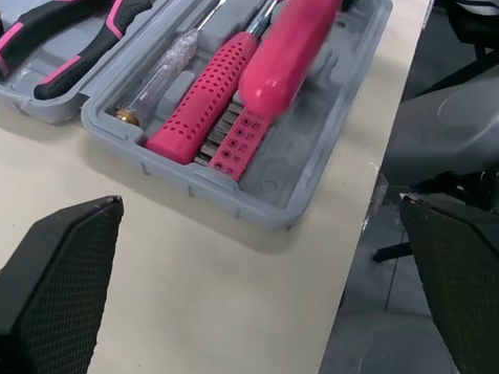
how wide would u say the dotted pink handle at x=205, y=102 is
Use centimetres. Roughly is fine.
That'd be about 2 centimetres.
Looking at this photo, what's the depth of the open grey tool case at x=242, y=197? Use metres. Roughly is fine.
Its depth is about 0.18 metres.
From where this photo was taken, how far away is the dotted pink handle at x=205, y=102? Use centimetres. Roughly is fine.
Somewhere near 21 centimetres.
